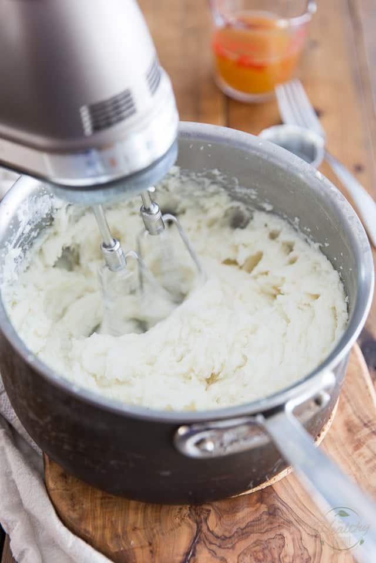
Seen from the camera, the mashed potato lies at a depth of 23.7 in.
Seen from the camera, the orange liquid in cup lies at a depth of 29.6 in.
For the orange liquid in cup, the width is 2.8 in.
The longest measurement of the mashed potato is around 8.2 in.
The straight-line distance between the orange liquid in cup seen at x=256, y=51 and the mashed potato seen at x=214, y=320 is 10.1 in.
